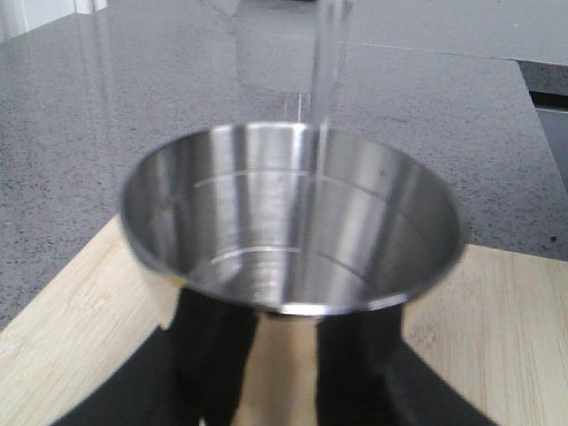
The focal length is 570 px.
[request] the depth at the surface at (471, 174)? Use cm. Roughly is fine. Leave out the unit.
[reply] 46
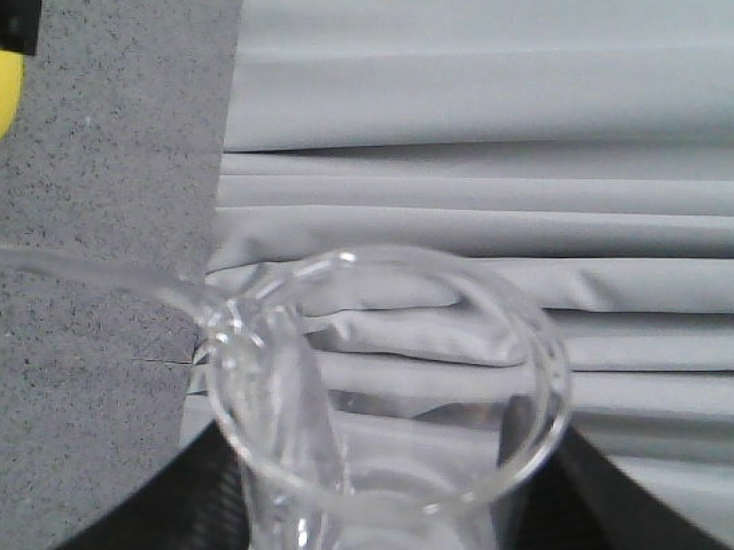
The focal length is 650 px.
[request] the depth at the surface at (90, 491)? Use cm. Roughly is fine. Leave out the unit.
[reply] 48
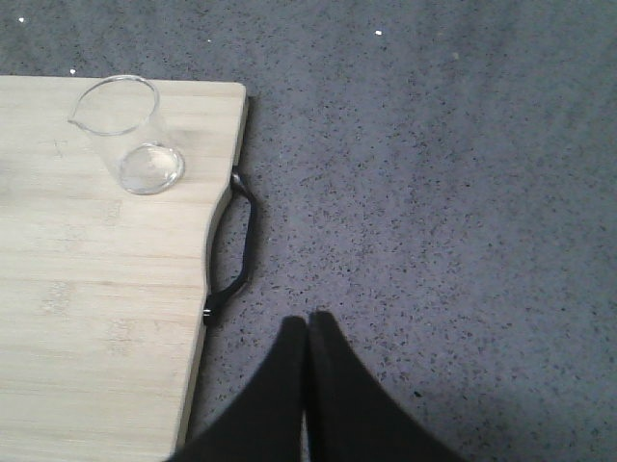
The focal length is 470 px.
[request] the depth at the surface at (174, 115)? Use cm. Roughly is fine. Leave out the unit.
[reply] 35
